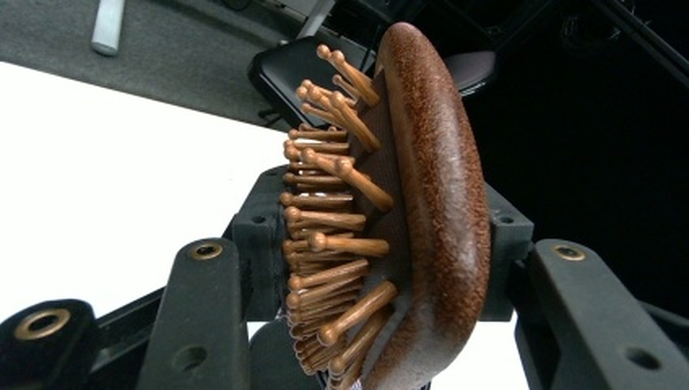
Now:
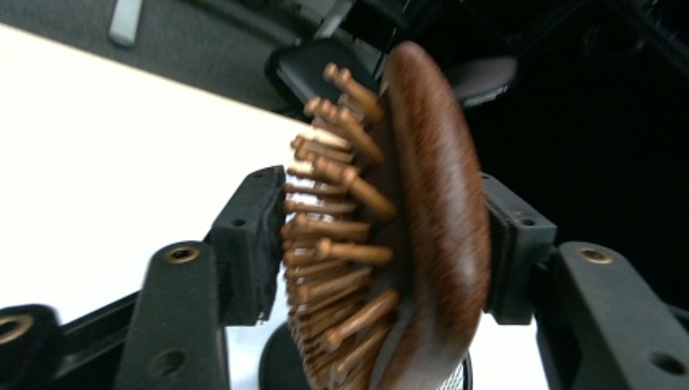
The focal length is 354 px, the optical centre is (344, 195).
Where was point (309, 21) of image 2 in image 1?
[293, 21]
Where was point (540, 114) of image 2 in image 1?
[523, 105]
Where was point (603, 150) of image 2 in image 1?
[585, 137]
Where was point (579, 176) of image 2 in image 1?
[563, 164]
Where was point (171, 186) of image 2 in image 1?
[153, 201]
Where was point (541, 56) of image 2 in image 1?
[522, 47]
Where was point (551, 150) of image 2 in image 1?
[535, 139]
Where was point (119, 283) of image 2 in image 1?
[106, 297]
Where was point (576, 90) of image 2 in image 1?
[556, 79]
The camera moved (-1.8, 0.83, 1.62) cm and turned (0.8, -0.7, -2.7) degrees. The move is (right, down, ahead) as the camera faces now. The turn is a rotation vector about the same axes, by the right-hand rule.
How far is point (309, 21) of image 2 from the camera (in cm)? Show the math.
In image 1: (293, 21)
Lens distortion: small
Without the rotation = (293, 21) rotated by (-0.8, 0.7, 2.7) degrees = (306, 25)
Disparity in y = 25 - 21 = 4 px, too small to triangulate
Depth ≈ 205.1 cm
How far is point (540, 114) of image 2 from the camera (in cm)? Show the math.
In image 1: (523, 105)
Lens distortion: small
Without the rotation = (523, 105) rotated by (-0.8, 0.7, 2.7) degrees = (532, 118)
Disparity in x = 532 - 540 = -8 px, too small to triangulate
Depth ≈ 117.7 cm
